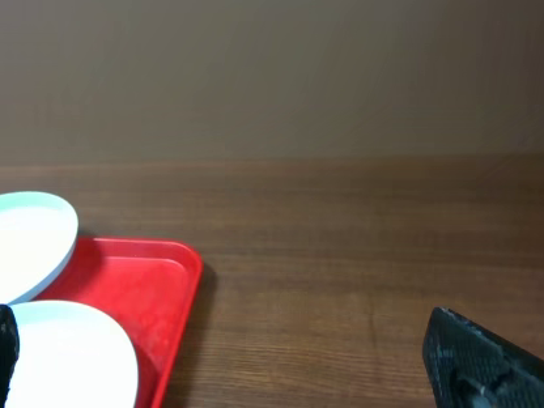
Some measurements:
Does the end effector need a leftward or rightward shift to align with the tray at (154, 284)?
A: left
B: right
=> A
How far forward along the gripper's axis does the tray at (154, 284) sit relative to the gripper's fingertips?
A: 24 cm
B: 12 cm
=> A
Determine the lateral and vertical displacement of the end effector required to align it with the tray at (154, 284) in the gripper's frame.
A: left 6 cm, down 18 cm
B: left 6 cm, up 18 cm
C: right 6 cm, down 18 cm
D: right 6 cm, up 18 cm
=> A
